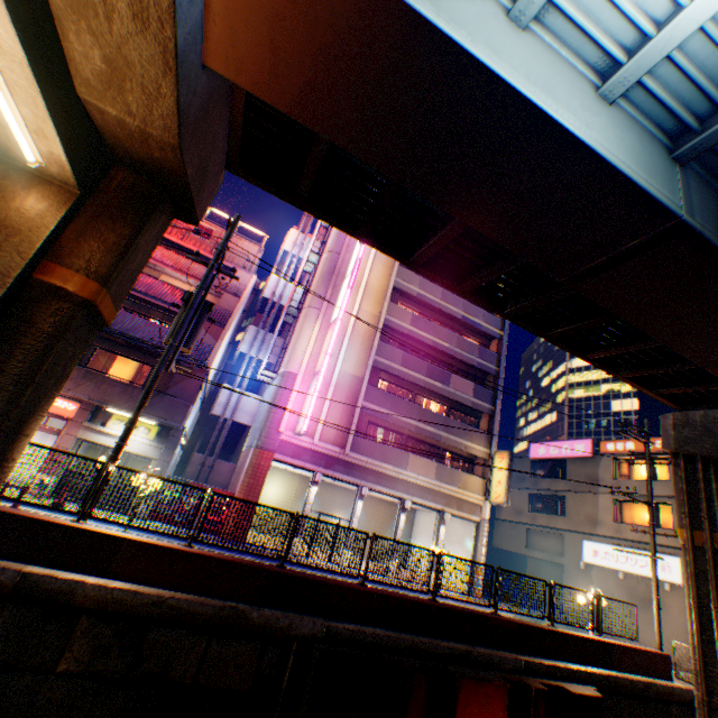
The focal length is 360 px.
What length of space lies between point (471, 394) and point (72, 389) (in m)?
22.8

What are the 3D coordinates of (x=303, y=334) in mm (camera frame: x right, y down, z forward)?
(-3374, -1466, 21812)

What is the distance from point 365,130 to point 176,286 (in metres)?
22.2

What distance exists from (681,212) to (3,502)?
823 inches

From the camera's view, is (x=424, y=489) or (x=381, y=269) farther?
(x=381, y=269)

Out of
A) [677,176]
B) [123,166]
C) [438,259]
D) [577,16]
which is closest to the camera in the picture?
[577,16]

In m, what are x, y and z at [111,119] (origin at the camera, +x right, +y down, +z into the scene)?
(-3.80, -3.68, 5.51)

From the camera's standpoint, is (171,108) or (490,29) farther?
(171,108)

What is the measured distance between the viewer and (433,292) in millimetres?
26688

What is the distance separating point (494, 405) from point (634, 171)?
74.1ft

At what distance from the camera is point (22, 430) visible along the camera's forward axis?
5.89m

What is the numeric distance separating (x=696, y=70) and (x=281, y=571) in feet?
38.5

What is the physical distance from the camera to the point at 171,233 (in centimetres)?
2644

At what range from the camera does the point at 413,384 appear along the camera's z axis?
2538 centimetres

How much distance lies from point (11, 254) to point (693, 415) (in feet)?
64.9

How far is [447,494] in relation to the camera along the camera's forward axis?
74.8 ft

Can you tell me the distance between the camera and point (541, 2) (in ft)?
15.2

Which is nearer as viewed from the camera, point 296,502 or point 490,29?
point 490,29

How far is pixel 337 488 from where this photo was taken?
2756 cm

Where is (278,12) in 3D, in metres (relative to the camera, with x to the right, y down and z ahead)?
(-0.98, -4.24, 4.40)

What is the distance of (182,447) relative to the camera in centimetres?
2323

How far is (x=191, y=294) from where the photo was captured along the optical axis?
10406 mm

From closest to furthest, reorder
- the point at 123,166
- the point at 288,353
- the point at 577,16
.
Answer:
1. the point at 577,16
2. the point at 123,166
3. the point at 288,353
